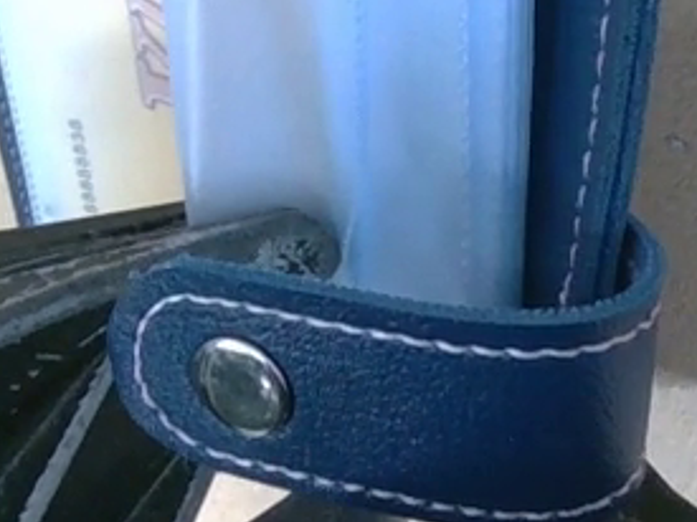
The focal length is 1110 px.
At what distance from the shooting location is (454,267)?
10.7 cm

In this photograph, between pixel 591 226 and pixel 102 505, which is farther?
pixel 102 505

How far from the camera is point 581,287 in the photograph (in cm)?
9.8

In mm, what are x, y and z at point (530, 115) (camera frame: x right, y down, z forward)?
(16, -13, 98)

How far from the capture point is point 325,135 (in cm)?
11.5

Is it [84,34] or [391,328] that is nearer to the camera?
[391,328]

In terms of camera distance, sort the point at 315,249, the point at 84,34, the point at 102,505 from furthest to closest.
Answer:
the point at 84,34
the point at 102,505
the point at 315,249

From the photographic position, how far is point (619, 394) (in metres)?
0.09

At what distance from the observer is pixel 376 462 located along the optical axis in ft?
0.30

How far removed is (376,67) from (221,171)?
2.9 cm

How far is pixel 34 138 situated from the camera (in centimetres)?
20.1

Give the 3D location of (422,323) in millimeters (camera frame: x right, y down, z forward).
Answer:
(6, 5, 87)

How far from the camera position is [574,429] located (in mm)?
88

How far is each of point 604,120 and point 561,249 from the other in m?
0.01

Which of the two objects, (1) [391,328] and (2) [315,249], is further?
(2) [315,249]

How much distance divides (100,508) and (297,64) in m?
0.06

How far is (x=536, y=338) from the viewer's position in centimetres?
8.6

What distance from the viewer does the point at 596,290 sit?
3.85 inches

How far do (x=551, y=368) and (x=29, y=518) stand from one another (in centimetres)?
7.8

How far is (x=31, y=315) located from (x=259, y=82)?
0.127 ft

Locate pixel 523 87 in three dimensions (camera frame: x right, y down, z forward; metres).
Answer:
(0.015, -0.015, 0.096)

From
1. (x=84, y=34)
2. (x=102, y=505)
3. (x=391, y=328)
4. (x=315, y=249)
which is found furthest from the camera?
(x=84, y=34)
